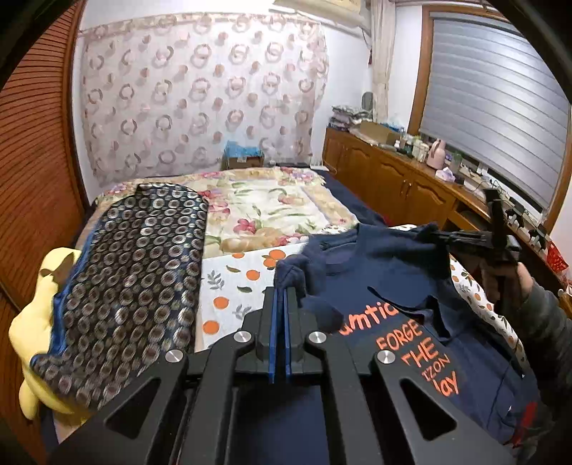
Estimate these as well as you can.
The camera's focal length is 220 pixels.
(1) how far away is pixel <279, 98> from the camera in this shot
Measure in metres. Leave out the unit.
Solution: 1.7
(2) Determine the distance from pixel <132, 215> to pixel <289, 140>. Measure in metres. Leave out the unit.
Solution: 2.0
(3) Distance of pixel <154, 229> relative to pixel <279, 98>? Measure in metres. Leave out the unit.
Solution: 1.9
